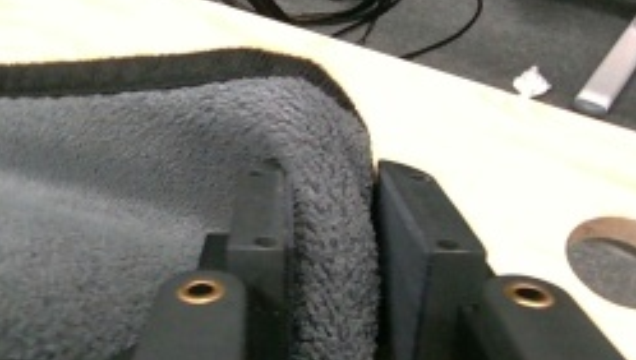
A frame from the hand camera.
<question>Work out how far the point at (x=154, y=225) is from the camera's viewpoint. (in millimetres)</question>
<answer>113 millimetres</answer>
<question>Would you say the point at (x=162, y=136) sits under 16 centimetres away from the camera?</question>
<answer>yep</answer>
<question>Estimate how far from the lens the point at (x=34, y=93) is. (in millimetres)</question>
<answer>139 millimetres</answer>
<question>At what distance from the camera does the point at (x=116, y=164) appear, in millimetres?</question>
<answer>122 millimetres</answer>
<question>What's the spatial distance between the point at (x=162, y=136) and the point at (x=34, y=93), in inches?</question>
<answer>2.0 inches</answer>
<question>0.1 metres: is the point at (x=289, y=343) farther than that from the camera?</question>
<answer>nope</answer>
